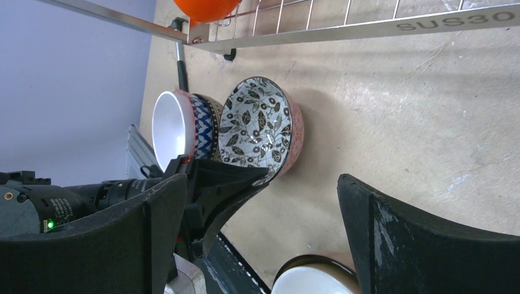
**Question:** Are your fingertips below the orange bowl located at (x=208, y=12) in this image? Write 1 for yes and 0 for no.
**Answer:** 1.

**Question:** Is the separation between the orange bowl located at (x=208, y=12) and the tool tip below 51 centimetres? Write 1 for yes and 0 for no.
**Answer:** 1

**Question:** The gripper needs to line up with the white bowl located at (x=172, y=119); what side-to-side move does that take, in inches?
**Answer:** 5.2 inches left, roughly.

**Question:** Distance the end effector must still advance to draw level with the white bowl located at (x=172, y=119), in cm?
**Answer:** Still 19.3 centimetres.

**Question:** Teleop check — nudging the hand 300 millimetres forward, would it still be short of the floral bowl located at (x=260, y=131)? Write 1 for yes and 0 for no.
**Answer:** 0

